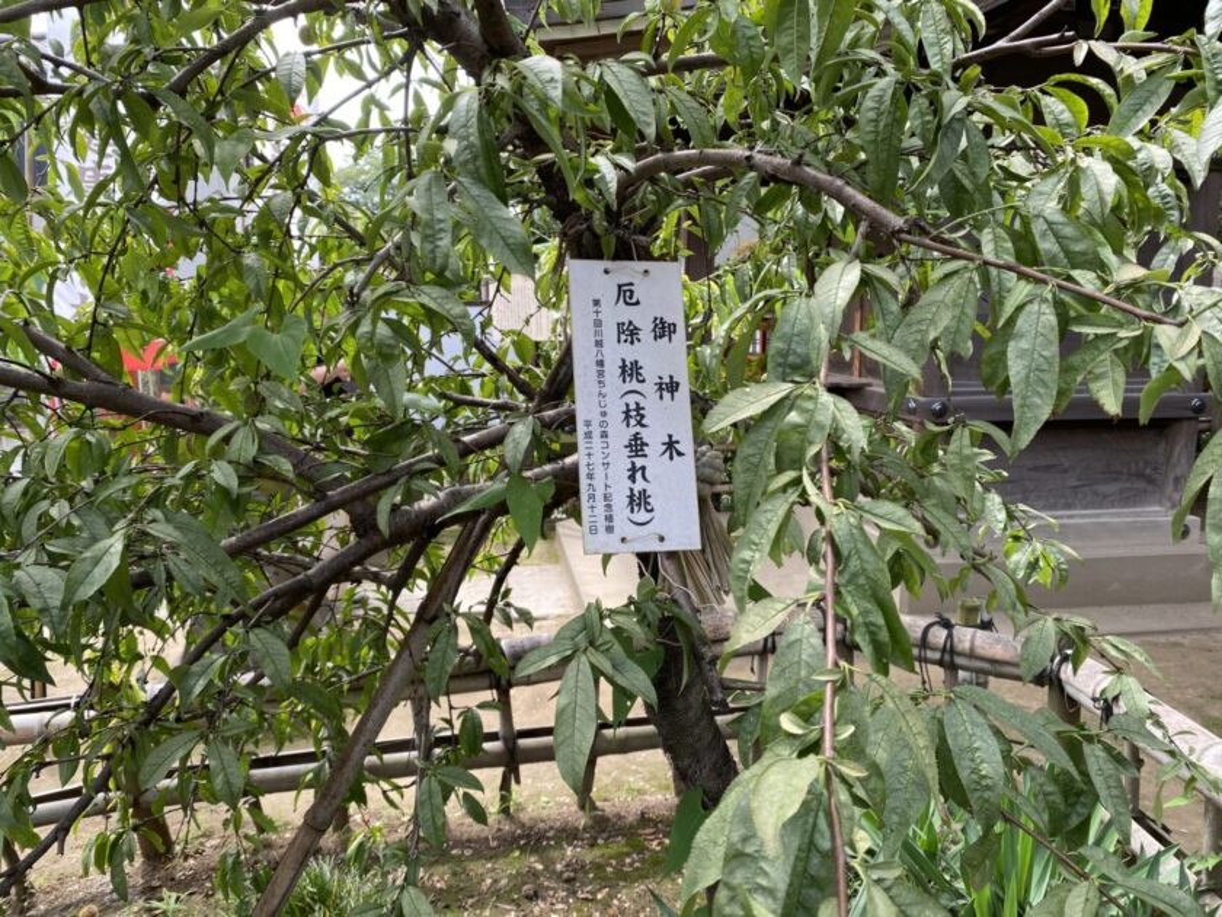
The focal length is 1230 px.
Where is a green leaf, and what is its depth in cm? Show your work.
Pixel: (1033, 367)
Opposite edges: (1024, 447), (1043, 293)
Apparent span = sqrt((1043 - 1024)**2 + (447 - 293)**2) = 155 px
Real span ~ 11.6 cm
Distance from the camera = focal length * real span / apparent span = 1230 * 11.6 / 155 = 92.1 cm
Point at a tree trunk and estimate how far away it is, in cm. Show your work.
Pixel: (690, 722)
Opposite edges: (662, 620), (712, 805)
Apparent span = sqrt((712 - 662)**2 + (805 - 620)**2) = 192 px
Real span ~ 23.3 cm
Distance from the camera = focal length * real span / apparent span = 1230 * 23.3 / 192 = 149.3 cm
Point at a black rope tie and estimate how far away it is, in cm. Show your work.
Pixel: (941, 654)
Opposite edges: (925, 692), (944, 614)
Apparent span = sqrt((944 - 925)**2 + (692 - 614)**2) = 80 px
Real span ~ 14.3 cm
Distance from the camera = focal length * real span / apparent span = 1230 * 14.3 / 80 = 219.9 cm
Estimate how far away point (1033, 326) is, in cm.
92.2
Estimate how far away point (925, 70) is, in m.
1.12
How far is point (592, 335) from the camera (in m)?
1.29
